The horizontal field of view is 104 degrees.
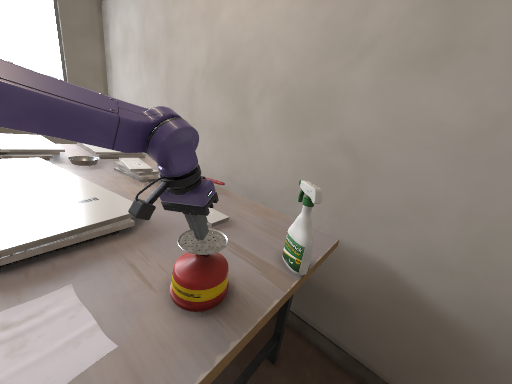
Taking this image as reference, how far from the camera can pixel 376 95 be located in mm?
807

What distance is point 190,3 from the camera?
142.4cm

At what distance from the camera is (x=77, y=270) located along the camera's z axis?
49.5cm

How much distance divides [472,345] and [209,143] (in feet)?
5.50

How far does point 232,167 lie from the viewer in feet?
4.58

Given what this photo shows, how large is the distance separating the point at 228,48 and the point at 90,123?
1.32 meters

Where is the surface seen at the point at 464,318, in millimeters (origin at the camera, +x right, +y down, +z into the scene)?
(770, 467, 736)

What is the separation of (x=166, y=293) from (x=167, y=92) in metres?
1.83

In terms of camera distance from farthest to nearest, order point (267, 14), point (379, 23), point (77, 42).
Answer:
point (77, 42)
point (267, 14)
point (379, 23)

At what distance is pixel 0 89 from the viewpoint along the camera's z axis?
181mm

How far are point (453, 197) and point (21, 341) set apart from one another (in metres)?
1.18

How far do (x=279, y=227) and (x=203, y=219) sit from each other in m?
0.52

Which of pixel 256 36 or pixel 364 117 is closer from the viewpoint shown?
pixel 364 117

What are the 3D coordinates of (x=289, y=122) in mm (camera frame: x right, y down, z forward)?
(180, -373, 1069)

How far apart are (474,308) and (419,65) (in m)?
0.89

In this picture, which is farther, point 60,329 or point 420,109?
point 420,109

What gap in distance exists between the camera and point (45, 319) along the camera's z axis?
374 millimetres

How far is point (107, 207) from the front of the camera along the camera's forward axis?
71.2 cm

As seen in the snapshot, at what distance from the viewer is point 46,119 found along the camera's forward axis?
0.690 feet

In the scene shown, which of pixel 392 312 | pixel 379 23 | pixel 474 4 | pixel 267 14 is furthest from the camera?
pixel 267 14

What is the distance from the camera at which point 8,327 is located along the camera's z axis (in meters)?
0.35

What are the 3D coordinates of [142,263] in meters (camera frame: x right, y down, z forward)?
(-0.313, 0.197, 0.550)

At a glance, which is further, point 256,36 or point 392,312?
point 256,36
